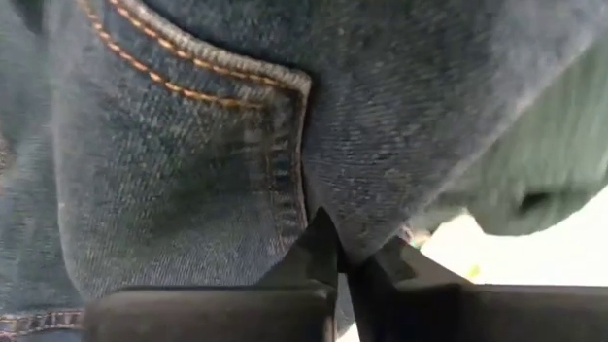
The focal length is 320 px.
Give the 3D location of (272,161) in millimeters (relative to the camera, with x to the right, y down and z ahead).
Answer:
(-11, -3, 112)

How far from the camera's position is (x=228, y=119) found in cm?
10.6

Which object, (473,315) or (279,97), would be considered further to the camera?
(279,97)

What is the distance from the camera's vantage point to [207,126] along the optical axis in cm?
10.6

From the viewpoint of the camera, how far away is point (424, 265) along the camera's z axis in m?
0.066

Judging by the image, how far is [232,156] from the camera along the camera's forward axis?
112 millimetres

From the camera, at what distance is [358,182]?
9.2 cm

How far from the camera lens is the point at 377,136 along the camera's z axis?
0.089m

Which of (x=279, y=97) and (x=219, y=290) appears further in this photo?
(x=279, y=97)

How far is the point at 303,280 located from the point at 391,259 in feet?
0.069

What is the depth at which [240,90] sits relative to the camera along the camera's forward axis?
102mm

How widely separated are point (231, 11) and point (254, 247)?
8.3 centimetres

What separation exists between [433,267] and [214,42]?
3.44 inches

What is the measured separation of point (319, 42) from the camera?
0.095m

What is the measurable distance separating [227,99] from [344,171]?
0.145 ft

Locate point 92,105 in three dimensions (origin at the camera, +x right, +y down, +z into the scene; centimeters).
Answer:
(-7.1, -2.2, 10.6)

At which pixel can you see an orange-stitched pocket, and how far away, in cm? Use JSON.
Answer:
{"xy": [180, 163], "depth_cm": 11.1}
